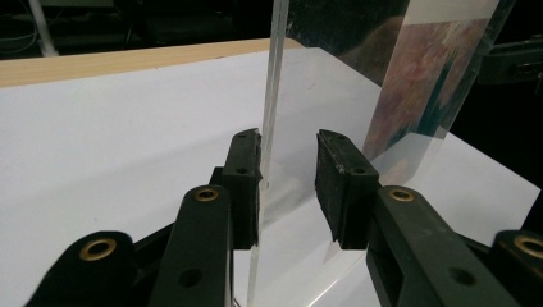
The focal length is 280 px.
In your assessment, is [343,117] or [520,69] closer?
[343,117]

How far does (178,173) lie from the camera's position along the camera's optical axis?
0.991 feet

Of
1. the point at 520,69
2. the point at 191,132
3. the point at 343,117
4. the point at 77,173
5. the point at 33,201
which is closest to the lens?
the point at 343,117

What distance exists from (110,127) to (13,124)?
93mm

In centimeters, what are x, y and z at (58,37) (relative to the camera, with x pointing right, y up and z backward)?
(-114.0, 62.1, -147.8)

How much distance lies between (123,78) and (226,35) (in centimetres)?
93.8

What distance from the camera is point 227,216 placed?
2.56 inches

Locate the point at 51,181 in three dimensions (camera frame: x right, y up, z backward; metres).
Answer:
(-0.208, -0.027, -0.261)

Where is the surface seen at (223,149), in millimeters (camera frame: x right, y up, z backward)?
(-58, 5, -345)

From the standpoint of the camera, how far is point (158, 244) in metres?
0.070

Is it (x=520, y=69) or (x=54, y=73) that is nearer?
(x=520, y=69)

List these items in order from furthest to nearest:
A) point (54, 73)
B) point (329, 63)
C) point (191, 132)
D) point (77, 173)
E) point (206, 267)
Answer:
point (54, 73) > point (191, 132) > point (77, 173) > point (329, 63) > point (206, 267)

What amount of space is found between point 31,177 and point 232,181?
280 mm

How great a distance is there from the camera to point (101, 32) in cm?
162.6

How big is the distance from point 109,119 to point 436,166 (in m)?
0.465

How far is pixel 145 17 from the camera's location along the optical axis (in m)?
1.041

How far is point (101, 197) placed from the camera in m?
0.260

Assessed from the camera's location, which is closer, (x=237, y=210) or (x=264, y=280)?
(x=237, y=210)

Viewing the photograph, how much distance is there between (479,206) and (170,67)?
0.505m

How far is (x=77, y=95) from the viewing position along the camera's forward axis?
351mm

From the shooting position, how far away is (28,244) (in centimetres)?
21.8

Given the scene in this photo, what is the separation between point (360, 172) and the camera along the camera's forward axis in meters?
0.082

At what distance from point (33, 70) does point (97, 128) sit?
0.176 metres
